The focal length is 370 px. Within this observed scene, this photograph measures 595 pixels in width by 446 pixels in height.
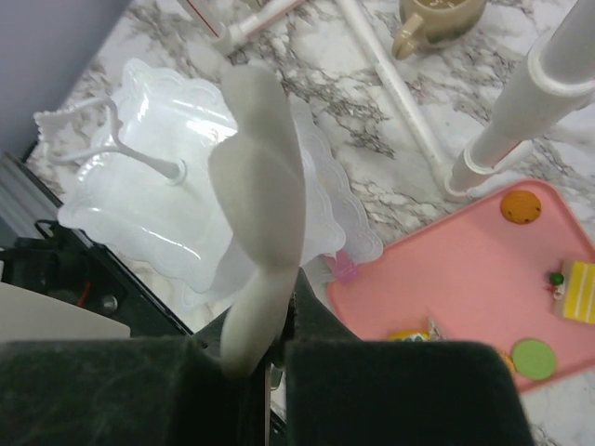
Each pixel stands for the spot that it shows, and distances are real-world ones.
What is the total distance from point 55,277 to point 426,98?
1.937 feet

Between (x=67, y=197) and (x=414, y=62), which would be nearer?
(x=414, y=62)

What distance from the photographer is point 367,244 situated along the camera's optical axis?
47.1 centimetres

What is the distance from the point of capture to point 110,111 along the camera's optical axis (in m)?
0.200

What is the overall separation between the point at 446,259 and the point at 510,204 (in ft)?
0.332

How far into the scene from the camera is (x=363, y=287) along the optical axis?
48.3cm

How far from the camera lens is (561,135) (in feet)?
1.452

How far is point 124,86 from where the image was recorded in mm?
300

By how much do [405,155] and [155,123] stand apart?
1.067 ft

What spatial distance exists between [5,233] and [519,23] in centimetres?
89.8

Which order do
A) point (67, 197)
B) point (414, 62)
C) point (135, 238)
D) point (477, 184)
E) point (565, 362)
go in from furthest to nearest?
point (67, 197) > point (414, 62) > point (565, 362) > point (477, 184) > point (135, 238)

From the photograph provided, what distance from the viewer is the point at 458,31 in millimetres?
435

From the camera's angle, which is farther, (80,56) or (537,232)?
(80,56)

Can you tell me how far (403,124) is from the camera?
19.50 inches

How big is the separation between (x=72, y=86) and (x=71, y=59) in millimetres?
54

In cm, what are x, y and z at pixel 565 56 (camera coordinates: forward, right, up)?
(14.2, 10.5, 6.7)

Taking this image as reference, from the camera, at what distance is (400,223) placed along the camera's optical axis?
48.3cm

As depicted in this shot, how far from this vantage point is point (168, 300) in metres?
0.562

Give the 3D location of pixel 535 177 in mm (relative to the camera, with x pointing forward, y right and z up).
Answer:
(445, 291, 60)

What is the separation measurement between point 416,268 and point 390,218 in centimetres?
7.4

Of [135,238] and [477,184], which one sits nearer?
[135,238]

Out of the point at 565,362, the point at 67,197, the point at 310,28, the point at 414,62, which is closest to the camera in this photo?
the point at 565,362

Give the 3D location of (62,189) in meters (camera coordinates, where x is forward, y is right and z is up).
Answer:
(0.644, -0.424, 0.065)
